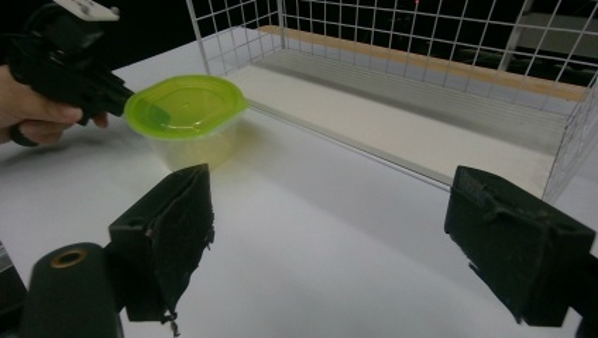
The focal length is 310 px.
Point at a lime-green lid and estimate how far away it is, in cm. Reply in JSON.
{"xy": [188, 106], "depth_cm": 32.0}
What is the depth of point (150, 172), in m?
0.311
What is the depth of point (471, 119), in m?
0.320
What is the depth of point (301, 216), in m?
0.255
